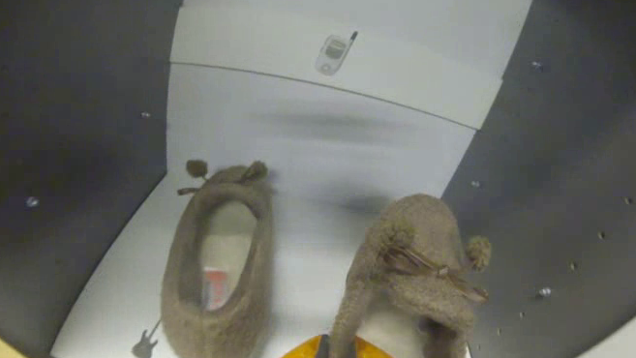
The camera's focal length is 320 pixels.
**Question:** Is the distance from the camera to the pale shelf floor at (305, 175) smaller than the distance from the camera to the spot at (303, 275)?
**Answer:** nope

**Question:** Quick one: depth of the spot at (572, 214)? Answer in inches.
**Answer:** 6.6 inches

**Question:** how far away is the spot at (552, 92) from the camera in this shot
Answer in inches.
**Answer:** 8.2 inches

**Question:** Give me the depth of the spot at (86, 113). Answer in inches.
**Answer:** 7.3 inches

**Question:** Give me the range from the camera to the spot at (339, 143). Answer in inches.
**Answer:** 13.7 inches

**Question:** Need depth of the spot at (189, 343) from the camera. Answer in inches.
**Answer:** 5.8 inches

